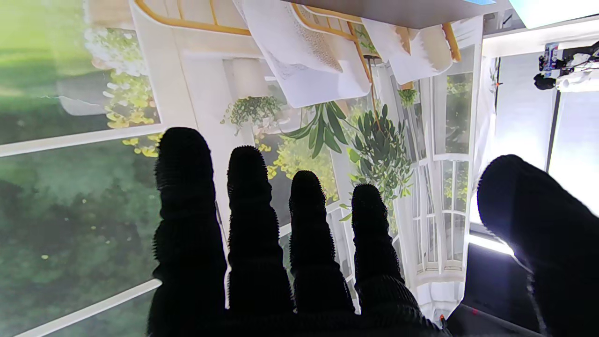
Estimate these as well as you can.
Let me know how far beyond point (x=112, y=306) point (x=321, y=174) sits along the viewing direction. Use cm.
21.8
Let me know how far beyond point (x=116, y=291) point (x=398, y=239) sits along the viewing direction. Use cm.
44.9
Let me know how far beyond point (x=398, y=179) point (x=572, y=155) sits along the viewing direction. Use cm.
168.9
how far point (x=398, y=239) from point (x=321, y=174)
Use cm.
40.0
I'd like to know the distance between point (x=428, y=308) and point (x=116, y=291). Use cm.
95.7
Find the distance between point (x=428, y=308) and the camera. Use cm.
90.6
